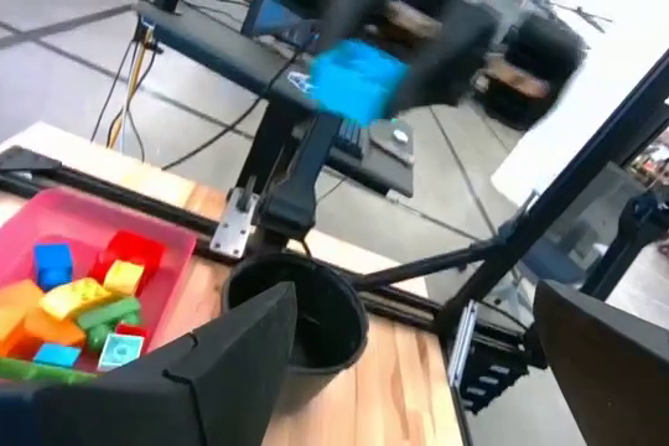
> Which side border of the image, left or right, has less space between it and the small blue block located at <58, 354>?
left
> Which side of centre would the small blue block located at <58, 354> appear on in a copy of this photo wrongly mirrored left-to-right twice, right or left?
left
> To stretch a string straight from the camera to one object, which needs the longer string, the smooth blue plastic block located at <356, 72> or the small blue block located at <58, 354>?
the small blue block
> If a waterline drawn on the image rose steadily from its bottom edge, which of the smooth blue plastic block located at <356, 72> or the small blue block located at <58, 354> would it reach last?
the smooth blue plastic block
